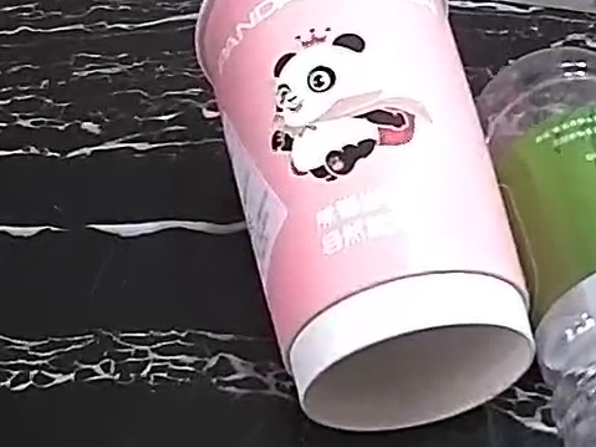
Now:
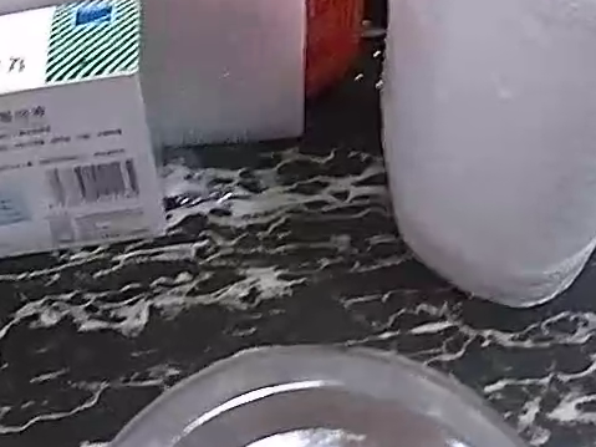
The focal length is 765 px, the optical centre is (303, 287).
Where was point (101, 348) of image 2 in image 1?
out of view
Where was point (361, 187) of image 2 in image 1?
out of view
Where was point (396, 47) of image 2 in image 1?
out of view
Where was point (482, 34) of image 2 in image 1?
out of view
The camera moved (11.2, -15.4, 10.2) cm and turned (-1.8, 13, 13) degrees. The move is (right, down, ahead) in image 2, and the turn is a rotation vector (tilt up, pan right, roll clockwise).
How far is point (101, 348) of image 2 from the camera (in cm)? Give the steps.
Same point in image 1: out of view, so can't triangulate
Depth ≈ 23.5 cm
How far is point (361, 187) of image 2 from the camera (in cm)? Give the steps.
Same point in image 1: out of view, so can't triangulate
Depth ≈ 27.5 cm
